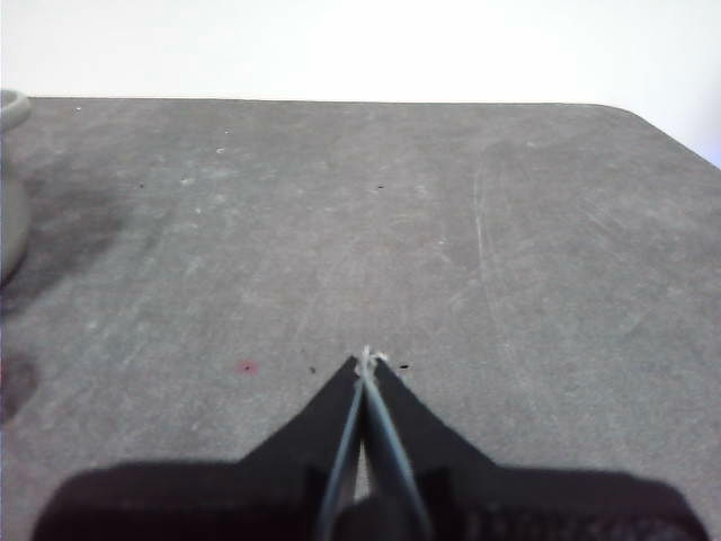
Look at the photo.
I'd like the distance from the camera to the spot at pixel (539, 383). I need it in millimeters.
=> 285
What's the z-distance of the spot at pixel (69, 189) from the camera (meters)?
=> 0.464
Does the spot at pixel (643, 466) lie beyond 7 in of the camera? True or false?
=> True
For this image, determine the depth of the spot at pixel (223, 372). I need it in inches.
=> 11.2
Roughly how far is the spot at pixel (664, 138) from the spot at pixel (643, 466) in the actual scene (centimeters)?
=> 52.9
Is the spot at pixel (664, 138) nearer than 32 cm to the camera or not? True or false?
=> False
